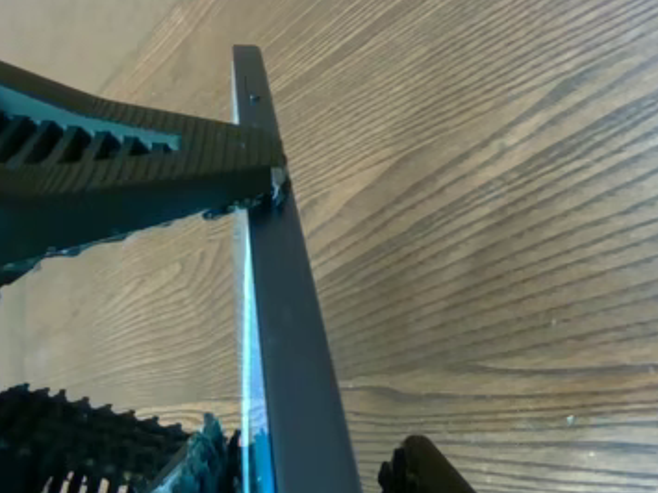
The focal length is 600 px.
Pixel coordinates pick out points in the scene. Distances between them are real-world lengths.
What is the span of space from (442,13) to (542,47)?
7.0 cm

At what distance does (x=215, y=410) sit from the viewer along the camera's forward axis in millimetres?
465

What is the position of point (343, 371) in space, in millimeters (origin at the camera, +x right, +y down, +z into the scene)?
(9, 75, 364)

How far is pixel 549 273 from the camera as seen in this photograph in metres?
0.27

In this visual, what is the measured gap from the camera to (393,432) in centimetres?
33.1

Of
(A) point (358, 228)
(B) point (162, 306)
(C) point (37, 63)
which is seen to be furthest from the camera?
(C) point (37, 63)

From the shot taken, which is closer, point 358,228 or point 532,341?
point 532,341

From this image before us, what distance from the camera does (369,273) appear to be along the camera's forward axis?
354 millimetres

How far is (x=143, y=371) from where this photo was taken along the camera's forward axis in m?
0.56

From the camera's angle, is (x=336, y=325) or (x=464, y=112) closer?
(x=464, y=112)

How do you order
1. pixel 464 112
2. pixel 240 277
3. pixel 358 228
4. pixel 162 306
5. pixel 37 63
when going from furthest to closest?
pixel 37 63 > pixel 162 306 > pixel 240 277 > pixel 358 228 > pixel 464 112

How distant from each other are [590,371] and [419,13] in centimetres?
21.4

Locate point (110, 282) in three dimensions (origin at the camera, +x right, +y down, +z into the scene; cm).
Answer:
(-23.4, 3.9, 64.0)

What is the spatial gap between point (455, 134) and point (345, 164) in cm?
8.4

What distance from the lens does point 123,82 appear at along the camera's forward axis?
65.9cm

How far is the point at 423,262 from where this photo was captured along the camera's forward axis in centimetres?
32.6

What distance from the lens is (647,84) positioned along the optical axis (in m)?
0.25

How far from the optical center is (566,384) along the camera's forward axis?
26.1 cm

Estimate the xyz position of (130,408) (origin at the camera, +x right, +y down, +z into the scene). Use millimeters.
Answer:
(-192, 157, 579)

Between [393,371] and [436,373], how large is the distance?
0.03 metres

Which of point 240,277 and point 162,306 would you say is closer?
point 240,277

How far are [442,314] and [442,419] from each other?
2.12 inches

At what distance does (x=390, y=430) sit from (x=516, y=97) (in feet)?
0.62
